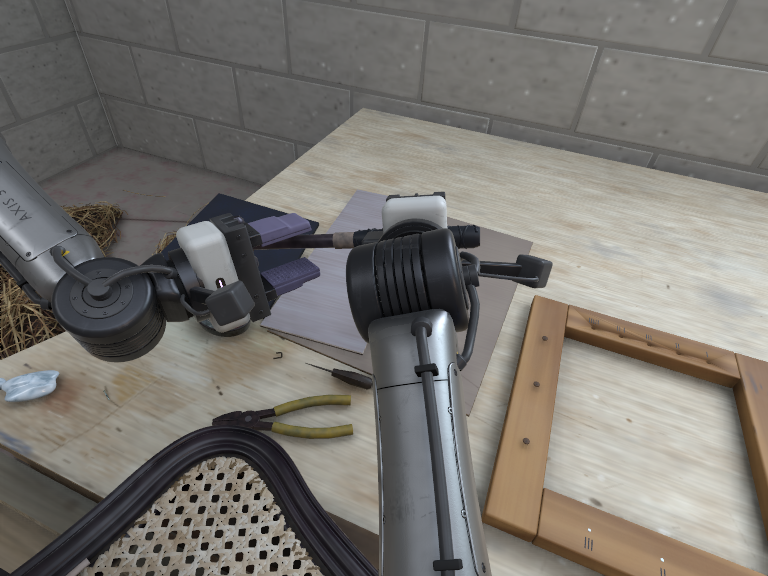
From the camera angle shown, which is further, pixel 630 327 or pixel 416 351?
pixel 630 327

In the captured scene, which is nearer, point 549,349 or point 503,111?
point 549,349

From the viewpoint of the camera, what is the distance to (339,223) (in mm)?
884

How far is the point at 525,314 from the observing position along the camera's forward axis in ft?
2.400

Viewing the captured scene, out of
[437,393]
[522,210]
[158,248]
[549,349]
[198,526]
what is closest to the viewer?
[437,393]

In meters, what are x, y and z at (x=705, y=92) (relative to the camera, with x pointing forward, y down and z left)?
(1.069, -0.472, -0.776)

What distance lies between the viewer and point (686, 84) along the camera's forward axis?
1.073 metres

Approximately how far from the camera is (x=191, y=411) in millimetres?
564

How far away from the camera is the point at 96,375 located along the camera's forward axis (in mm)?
596

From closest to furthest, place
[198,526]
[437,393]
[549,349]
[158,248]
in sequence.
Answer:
[437,393], [198,526], [549,349], [158,248]

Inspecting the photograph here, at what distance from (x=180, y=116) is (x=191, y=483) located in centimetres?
169.9

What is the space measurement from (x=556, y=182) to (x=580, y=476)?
0.756 metres

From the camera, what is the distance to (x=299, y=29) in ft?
4.428

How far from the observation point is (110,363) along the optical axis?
61.2cm

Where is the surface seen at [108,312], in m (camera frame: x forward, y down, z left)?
(0.345, 0.019, 0.214)

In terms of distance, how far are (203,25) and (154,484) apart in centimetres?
153.7

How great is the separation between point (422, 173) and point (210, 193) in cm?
102.3

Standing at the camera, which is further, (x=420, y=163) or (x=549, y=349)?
(x=420, y=163)

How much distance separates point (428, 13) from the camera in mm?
1191

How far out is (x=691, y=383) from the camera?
0.645 meters

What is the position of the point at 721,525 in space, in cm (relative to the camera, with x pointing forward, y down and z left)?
(49.8, 26.7, -37.9)

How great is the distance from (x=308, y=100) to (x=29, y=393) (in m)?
1.217

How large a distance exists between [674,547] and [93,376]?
717 mm
